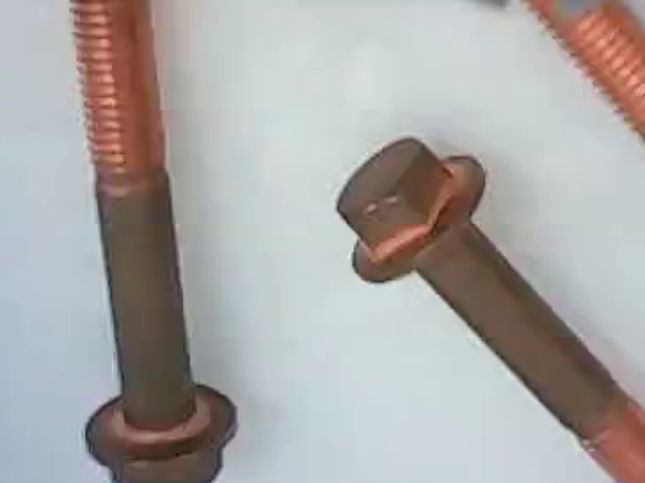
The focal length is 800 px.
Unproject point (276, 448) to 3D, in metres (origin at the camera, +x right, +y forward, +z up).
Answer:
(-0.012, 0.207, -0.052)

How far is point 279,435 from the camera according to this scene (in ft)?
0.678

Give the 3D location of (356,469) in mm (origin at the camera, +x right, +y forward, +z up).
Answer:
(8, 206, -56)

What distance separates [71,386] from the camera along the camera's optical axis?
0.206 meters

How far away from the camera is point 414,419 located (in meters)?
0.206

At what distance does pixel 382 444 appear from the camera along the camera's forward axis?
20.6cm

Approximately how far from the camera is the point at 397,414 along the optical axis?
0.206 meters

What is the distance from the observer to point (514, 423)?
0.676ft

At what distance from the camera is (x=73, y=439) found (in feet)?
0.678

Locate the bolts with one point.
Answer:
(143,222)

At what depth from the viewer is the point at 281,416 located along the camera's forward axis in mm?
206
